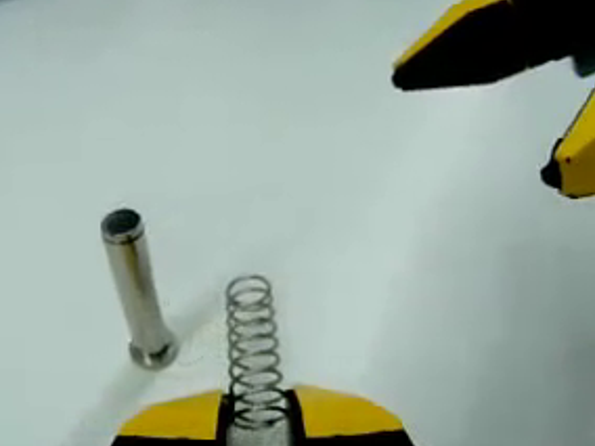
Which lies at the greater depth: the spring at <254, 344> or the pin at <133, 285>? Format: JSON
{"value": "spring"}
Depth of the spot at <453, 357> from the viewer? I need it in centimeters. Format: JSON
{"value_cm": 15.1}
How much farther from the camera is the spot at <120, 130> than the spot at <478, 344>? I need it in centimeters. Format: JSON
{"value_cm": 11.5}
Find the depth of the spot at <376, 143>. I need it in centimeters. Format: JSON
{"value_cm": 27.3}
